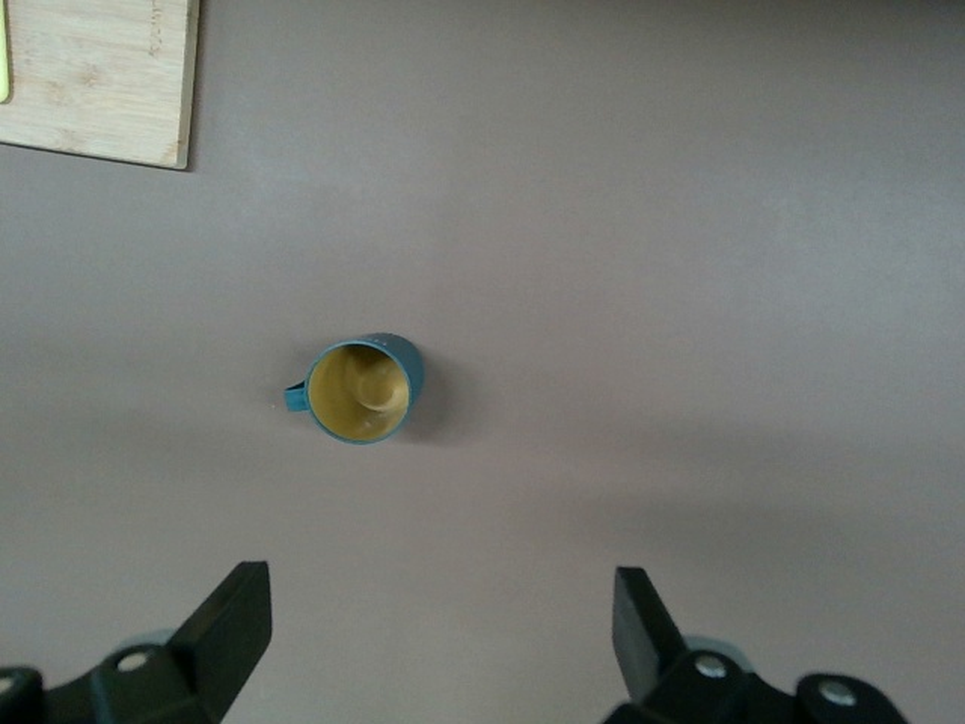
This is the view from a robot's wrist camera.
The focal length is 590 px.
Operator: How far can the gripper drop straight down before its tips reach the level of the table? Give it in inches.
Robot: 15.0
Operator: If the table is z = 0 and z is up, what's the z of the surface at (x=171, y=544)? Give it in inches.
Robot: 0.0
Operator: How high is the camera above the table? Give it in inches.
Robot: 21.0
